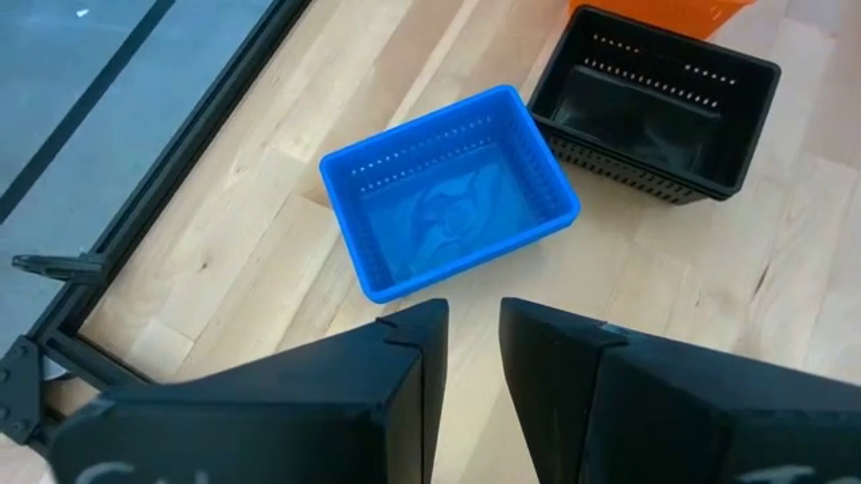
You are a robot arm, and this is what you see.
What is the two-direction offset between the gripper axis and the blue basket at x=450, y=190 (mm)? 2 millimeters to the right / 27 millimeters down
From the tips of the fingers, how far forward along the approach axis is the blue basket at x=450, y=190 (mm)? 268 millimeters
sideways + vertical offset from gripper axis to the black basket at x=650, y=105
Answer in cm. 18.2 centimeters to the right / 4.1 centimeters up
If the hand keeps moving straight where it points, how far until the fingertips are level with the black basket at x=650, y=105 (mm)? 312 millimeters
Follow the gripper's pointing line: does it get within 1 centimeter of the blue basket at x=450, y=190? No
